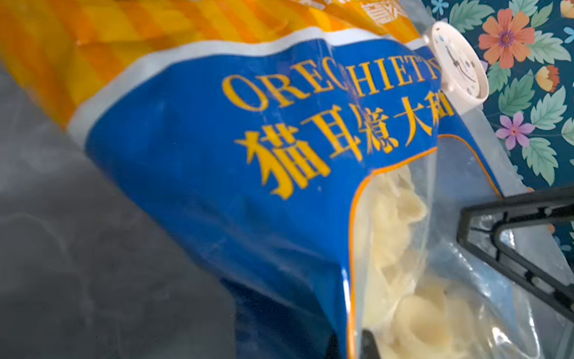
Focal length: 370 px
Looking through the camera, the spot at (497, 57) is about 21.8 inches away.
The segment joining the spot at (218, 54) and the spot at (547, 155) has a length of 24.2 inches.
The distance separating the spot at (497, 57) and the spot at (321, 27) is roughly 21.7 inches.
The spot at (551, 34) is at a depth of 19.0 inches.
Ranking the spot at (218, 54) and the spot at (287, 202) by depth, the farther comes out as the spot at (218, 54).
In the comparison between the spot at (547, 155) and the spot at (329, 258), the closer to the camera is the spot at (329, 258).
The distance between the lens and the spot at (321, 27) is 5.7 inches.
